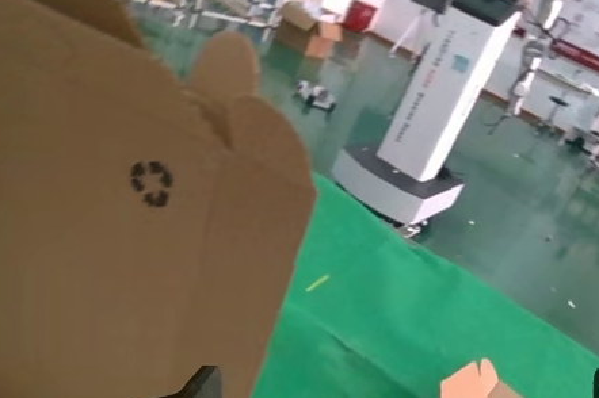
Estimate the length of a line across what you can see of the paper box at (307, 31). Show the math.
Actual size: about 56.6 cm
Opposite edges: (281, 18), (333, 44)
Size in pixels = sqrt((333 - 281)^2 + (44 - 18)^2) = 58 px
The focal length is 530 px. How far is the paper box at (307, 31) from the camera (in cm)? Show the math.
Depth = focal length * actual size / size in pixels = 530 * 56.6 / 58 = 517.2 cm
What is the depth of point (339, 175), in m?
2.499
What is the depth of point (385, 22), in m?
6.868
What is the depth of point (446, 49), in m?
2.410
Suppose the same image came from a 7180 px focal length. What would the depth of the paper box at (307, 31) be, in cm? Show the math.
Depth = focal length * actual size / size in pixels = 7180 * 56.6 / 58 = 7006.7 cm
